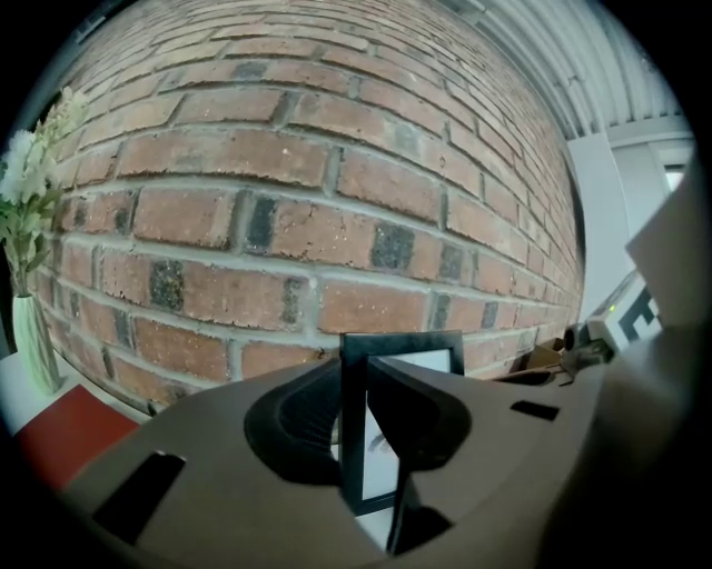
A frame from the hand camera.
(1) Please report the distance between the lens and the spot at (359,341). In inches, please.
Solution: 4.4 inches or so.
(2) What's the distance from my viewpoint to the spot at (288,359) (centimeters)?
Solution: Somewhere near 12.9 centimeters.
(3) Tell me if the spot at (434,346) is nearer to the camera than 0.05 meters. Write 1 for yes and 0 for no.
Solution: 0
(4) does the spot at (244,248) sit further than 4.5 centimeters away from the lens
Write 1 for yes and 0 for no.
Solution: 1
